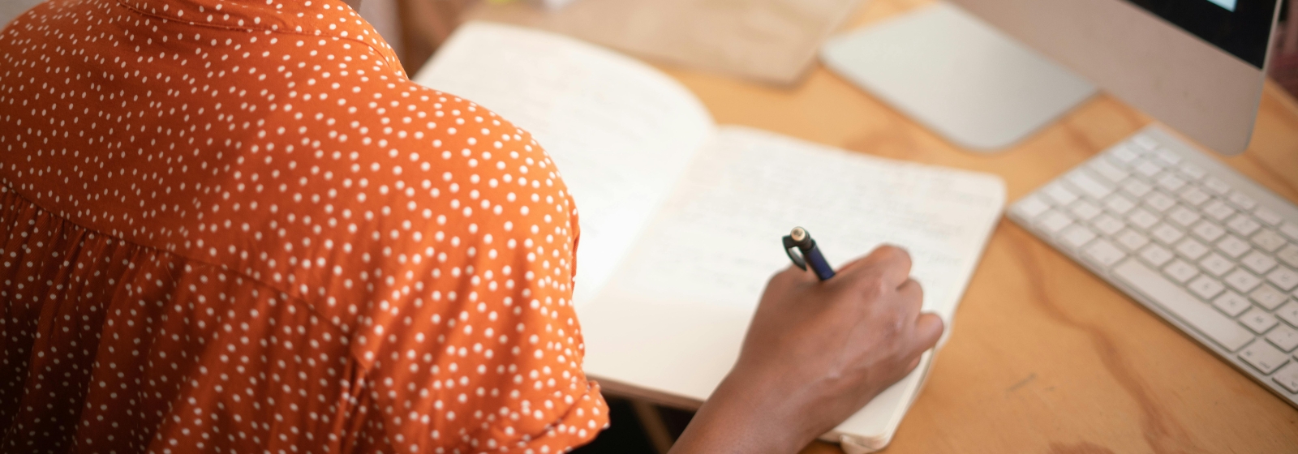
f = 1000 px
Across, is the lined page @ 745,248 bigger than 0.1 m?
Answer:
Yes
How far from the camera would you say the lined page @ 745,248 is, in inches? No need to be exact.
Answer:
20 in
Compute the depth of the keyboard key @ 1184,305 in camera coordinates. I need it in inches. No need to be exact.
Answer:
18 in
